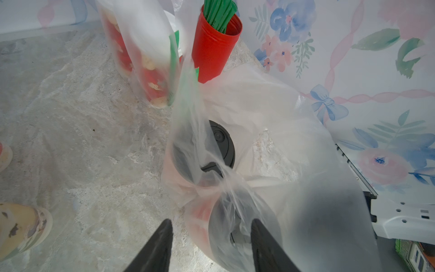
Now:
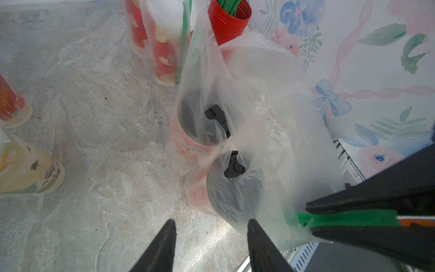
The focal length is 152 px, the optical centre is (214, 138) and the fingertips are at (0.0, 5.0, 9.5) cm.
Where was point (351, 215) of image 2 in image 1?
out of view
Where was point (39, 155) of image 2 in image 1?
[19, 214]
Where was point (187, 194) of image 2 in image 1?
[187, 225]
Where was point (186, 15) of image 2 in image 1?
[173, 47]
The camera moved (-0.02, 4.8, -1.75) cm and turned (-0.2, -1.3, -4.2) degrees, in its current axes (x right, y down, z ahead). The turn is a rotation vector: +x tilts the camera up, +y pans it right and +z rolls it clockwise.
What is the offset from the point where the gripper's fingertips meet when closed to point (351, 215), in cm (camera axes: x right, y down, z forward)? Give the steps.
In image 1: out of view, so can't triangulate
Depth by eye ≈ 9.6 cm
Right of the camera ≈ 8.7 cm
Down from the camera ≈ 4.6 cm
Offset = (right, down, depth) − fingertips = (8.7, 4.6, 9.6) − (0.0, 5.0, 9.5) = (8.7, -0.4, 0.1) cm
If I closed now, would that point be between the fingertips? no
